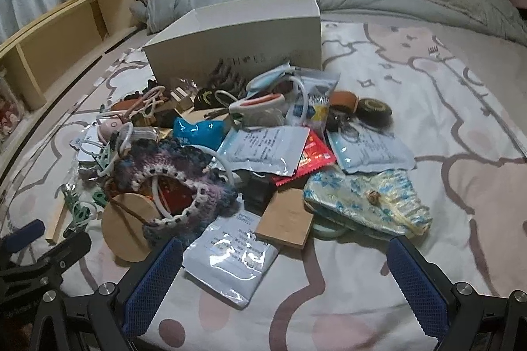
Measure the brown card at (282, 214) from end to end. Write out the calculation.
Physical size ≈ 4.4 cm
Edge pixels: (265, 208), (312, 225)
Size in the image = sqrt((312 - 265)^2 + (225 - 208)^2) = 50 px
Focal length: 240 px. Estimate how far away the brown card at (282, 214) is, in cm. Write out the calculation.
Depth = focal length * physical size / size in the image = 240 * 4.4 / 50 = 21.1 cm
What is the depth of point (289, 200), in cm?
21.1
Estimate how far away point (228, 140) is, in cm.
27.1
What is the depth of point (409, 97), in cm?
34.1
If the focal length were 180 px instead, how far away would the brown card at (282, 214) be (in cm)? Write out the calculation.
Depth = focal length * physical size / size in the image = 180 * 4.4 / 50 = 15.8 cm
